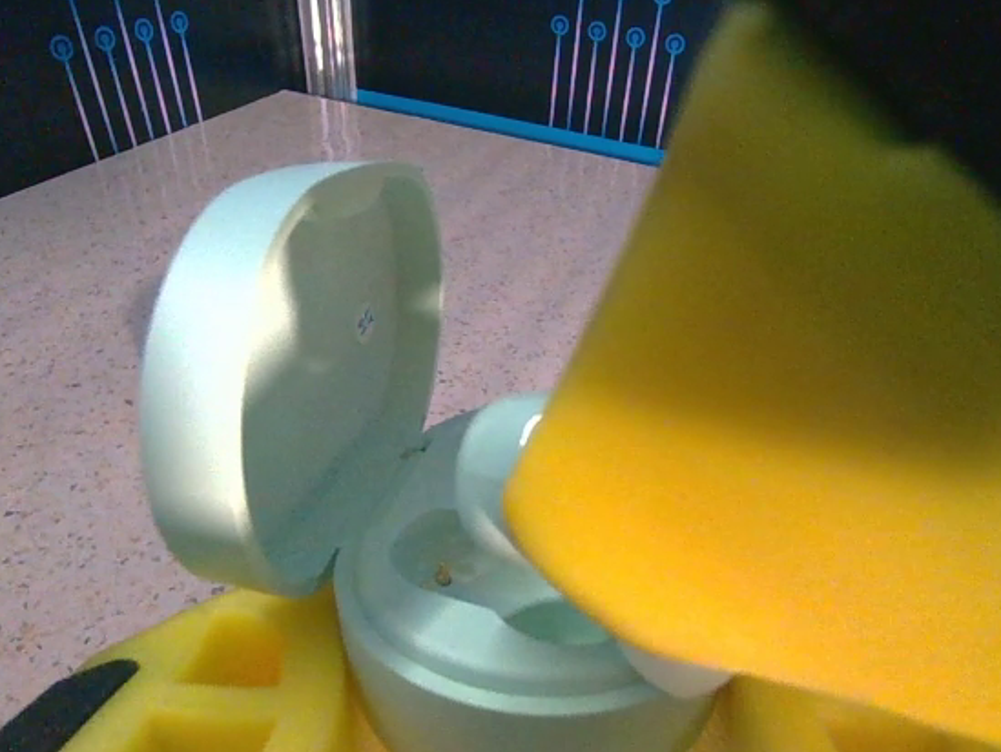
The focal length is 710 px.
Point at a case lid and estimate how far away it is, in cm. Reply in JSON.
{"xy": [296, 333], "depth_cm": 7.6}
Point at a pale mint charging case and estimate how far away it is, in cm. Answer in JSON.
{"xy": [296, 470], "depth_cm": 7.5}
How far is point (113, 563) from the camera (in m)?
0.262
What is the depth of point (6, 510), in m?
0.279
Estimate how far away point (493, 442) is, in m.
0.089
